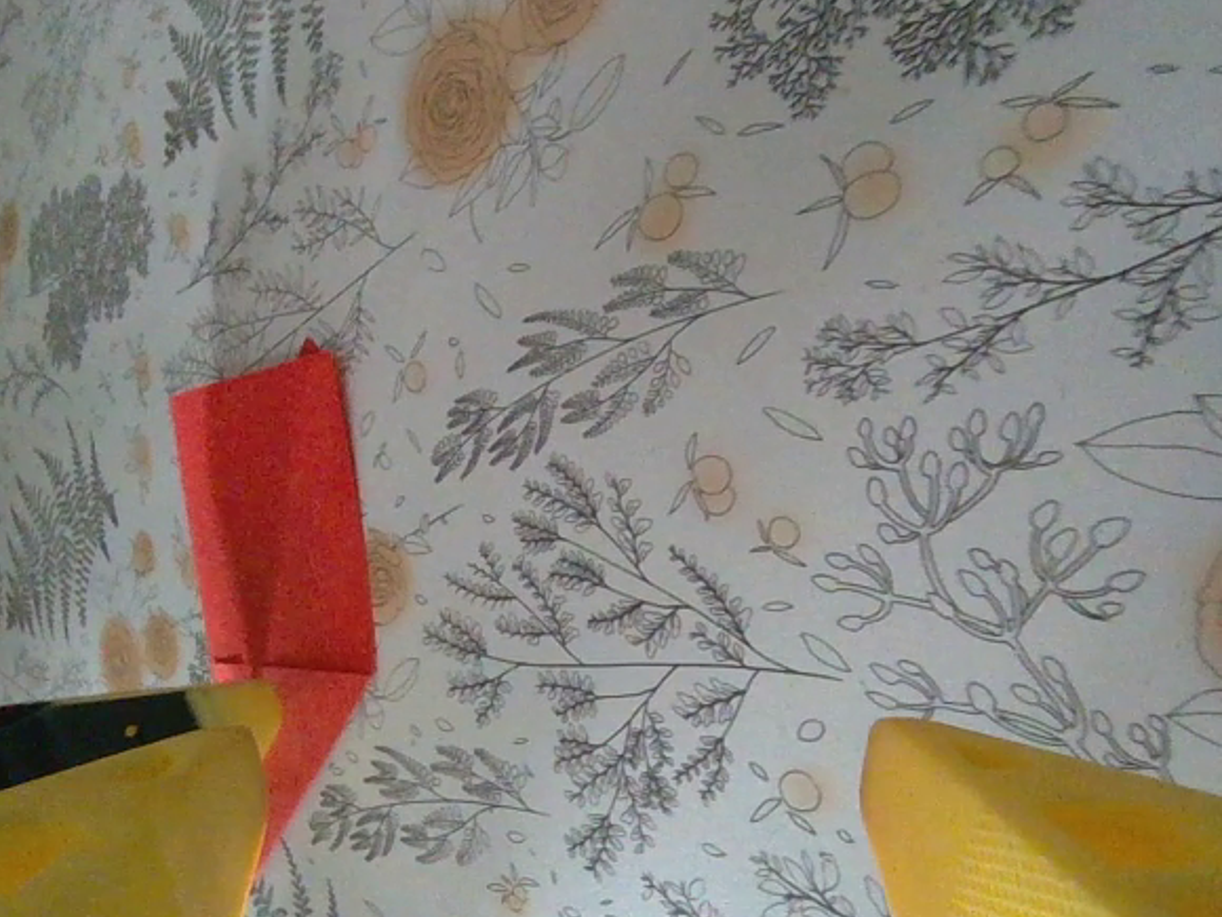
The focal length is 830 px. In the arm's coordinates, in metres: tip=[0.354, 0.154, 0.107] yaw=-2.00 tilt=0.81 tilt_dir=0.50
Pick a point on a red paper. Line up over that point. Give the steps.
Red paper: pixel (264, 441)
Spot straight below the gripper: (857, 626)
Error right in the image: about -0.201 m
Error up in the image: about 0.042 m
Image right, in the arm's axes = (cos(yaw), sin(yaw)) = (cos(-2.00), sin(-2.00)) = (-0.416, -0.909)
Image up, in the arm's axes = (-sin(yaw), cos(yaw)) = (0.909, -0.416)
Move = error right * image right + error up * image up = -0.201 * (-0.416, -0.909) + 0.042 * (0.909, -0.416) = (0.122, 0.165) m
New position = tip + move = (0.354, 0.154) + (0.122, 0.165) = (0.476, 0.319) m
Distance to move = sqrt(0.122^2 + 0.165^2) = 0.205 m
Already lined up (within 0.02 m)? 0.205 >= 0.02, so no
